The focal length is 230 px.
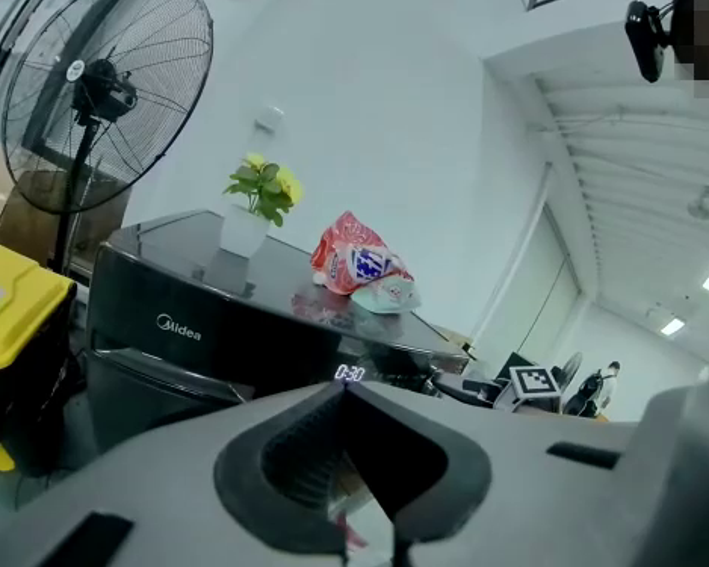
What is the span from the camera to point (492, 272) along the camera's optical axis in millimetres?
1649

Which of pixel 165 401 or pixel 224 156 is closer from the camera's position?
pixel 165 401

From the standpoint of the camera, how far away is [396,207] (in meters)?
1.106

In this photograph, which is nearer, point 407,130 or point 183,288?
point 183,288

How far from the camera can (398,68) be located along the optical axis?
2.755 ft

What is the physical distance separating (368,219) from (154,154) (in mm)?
876

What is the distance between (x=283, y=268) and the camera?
1.290 ft

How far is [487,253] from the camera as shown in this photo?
60.62 inches

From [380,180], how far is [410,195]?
193 millimetres

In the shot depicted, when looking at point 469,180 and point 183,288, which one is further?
point 469,180

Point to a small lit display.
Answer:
(346, 375)

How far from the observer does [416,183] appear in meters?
1.101

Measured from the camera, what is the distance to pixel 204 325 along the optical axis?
7.62 inches

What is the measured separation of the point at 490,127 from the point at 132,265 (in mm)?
1776

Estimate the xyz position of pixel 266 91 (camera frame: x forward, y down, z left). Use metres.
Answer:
(0.691, -0.761, 0.338)

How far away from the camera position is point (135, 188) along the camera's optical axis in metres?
0.614

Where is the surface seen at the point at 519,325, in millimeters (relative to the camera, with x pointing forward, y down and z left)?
(2509, 540, -2047)

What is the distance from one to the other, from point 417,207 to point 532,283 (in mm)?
2137
